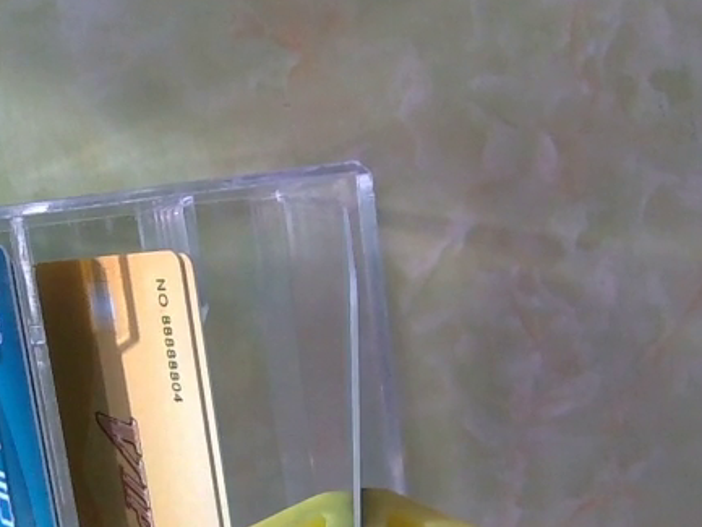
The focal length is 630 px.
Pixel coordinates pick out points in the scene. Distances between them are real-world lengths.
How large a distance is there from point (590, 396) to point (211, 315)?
11.7 cm

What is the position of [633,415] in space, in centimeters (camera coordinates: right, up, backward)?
(8.8, -4.8, -19.6)

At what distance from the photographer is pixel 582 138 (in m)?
0.187

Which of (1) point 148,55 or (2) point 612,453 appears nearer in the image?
(1) point 148,55

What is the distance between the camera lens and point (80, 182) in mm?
169

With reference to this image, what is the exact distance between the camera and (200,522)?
0.125 metres

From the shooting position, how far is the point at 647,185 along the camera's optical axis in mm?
191

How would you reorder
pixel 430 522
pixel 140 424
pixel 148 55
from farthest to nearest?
pixel 148 55 > pixel 140 424 > pixel 430 522

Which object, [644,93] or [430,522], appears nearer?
[430,522]

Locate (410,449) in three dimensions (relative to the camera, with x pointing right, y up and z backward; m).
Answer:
(0.018, -0.055, -0.187)

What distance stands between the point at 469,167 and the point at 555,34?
46mm

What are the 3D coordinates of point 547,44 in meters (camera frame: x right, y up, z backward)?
(0.057, 0.063, -0.184)

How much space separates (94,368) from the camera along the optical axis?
13.8 centimetres

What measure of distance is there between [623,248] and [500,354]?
4.9cm

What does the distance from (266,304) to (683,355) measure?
0.130m

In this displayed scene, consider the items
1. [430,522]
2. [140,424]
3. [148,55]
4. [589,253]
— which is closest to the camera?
[430,522]

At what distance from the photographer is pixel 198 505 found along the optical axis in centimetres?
12.4

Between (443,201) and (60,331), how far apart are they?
4.19 inches

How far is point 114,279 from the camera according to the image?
130 mm

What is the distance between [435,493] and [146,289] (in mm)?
112

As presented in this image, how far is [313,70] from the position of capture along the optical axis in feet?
0.576

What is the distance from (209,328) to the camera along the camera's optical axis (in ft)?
0.577

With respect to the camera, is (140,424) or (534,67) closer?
(140,424)
